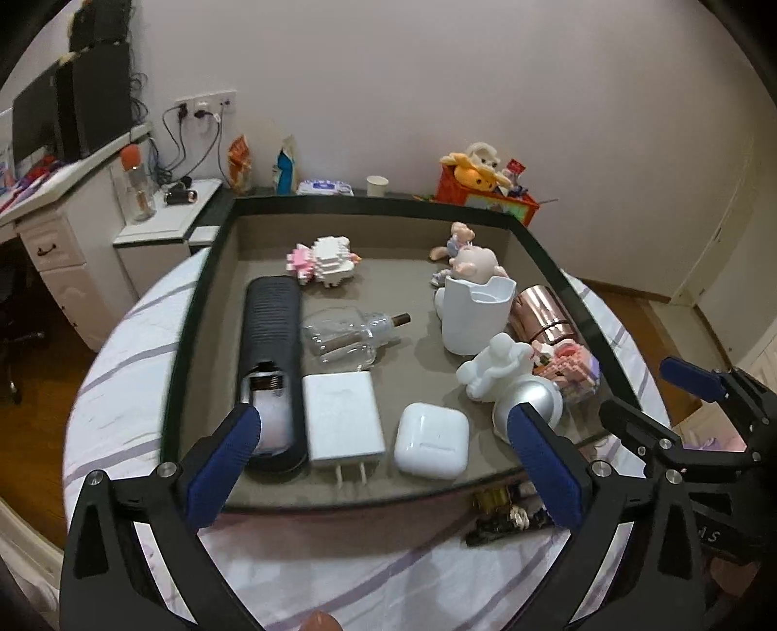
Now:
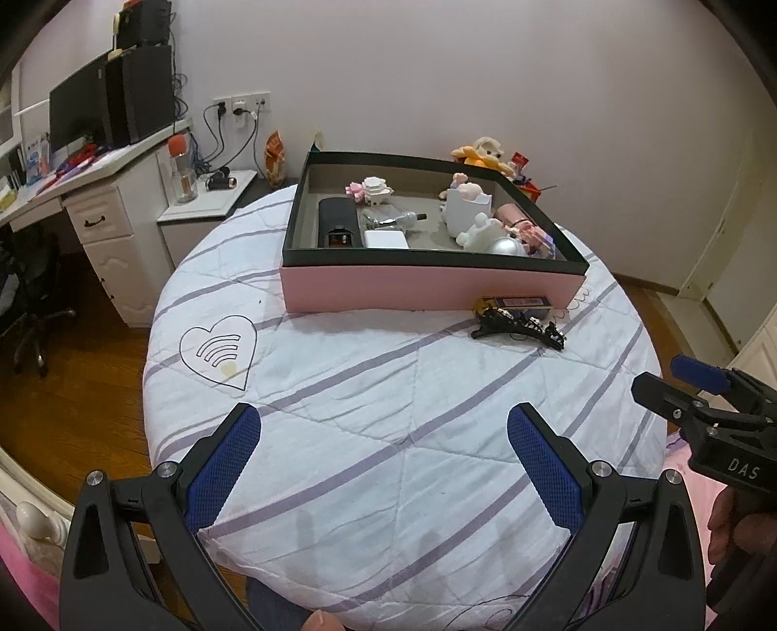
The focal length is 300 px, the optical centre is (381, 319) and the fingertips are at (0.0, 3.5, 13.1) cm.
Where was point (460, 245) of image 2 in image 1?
[463, 382]
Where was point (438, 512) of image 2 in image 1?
out of view
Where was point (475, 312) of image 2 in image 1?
[475, 504]
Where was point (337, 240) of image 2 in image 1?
[264, 385]
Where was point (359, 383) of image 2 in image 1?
out of view
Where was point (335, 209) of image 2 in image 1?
[267, 310]
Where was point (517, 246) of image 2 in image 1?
[553, 395]
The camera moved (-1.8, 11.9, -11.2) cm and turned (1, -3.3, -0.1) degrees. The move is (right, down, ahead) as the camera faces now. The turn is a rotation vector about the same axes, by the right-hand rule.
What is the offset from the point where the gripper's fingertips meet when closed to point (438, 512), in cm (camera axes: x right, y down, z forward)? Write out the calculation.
Same point in image 1: out of view, so can't triangulate
Depth by eye ≈ 14.2 cm
Right of the camera ≈ 3.3 cm
Down from the camera ≈ 10.9 cm
From the fingertips = (right, down, depth) - fingertips = (3.3, 10.9, 14.2) - (0.0, 3.5, 13.1) = (3.3, 7.4, 1.1) cm
Would the fingertips close on that exact spot? no
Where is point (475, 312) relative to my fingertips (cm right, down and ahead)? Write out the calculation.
Same point in image 1: (475, 504)
Lens distortion: too large to triangulate
Depth by eye ≈ 25.2 cm
Right of the camera ≈ 8.2 cm
Down from the camera ≈ -0.6 cm
From the fingertips = (right, down, depth) - fingertips = (8.2, -0.6, 25.2) - (0.0, 3.5, 13.1) = (8.2, -4.1, 12.1) cm
Would the fingertips close on that exact spot? no
